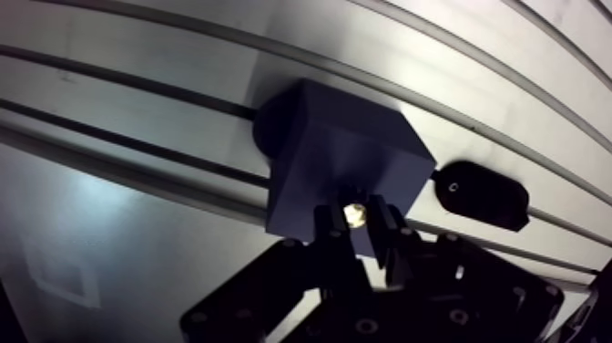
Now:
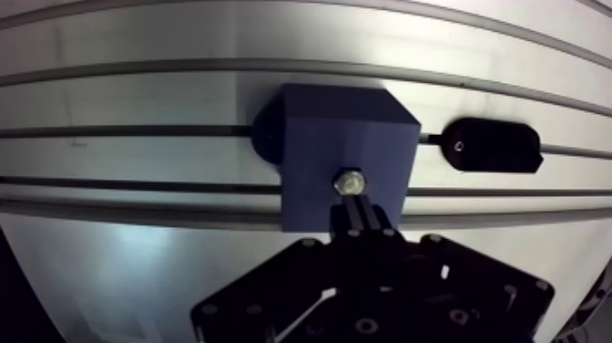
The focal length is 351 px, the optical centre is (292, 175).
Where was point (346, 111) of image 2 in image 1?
[364, 124]
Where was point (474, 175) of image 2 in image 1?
[459, 219]
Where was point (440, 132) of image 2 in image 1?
[439, 169]
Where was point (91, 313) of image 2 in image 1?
[35, 257]
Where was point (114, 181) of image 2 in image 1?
[95, 127]
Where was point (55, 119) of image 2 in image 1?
[51, 47]
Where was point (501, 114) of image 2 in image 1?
[500, 167]
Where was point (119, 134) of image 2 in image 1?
[115, 80]
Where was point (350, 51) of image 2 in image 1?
[377, 64]
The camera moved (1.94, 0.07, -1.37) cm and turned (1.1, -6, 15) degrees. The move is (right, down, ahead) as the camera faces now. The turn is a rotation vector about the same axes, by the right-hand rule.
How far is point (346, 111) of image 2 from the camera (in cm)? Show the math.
Same point in image 1: (364, 124)
Lens distortion: small
Corrected for the turn = (364, 124) rotated by (-1.1, 6, -15) degrees = (387, 107)
Disparity in x = 387 - 346 = 41 px
Pixels from centre = 387 - 292 = 95 px
Depth = (focal length * move right - pixels from centre * move ahead) / disparity = (351 * 1.94 - 95 * (-1.37)) / 41 = (680.94 - (-130.15)) / 41 = 811.09 / 41 = 19.8 cm
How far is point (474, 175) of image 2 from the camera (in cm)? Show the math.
Same point in image 1: (459, 219)
Lens distortion: too large to triangulate
Estimated depth: about 28.1 cm
